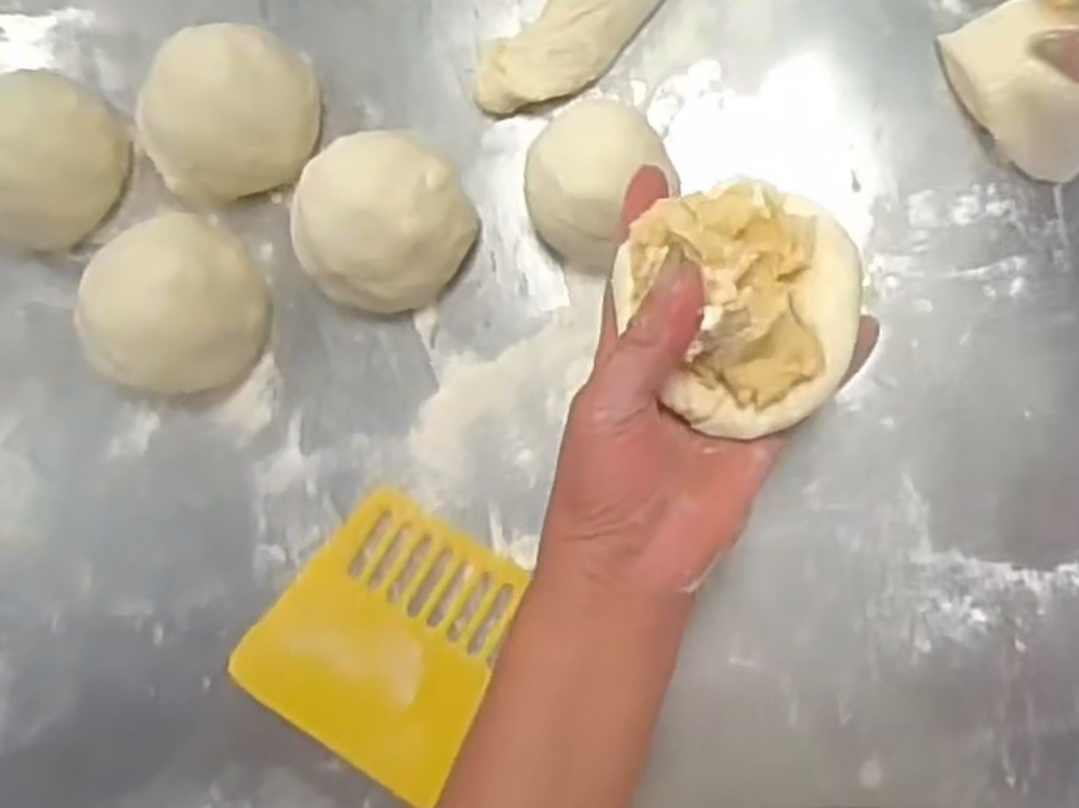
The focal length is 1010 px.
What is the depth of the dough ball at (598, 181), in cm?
50.8
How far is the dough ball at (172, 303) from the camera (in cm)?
49.8
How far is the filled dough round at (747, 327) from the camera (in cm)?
38.2
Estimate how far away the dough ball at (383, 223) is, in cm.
50.4
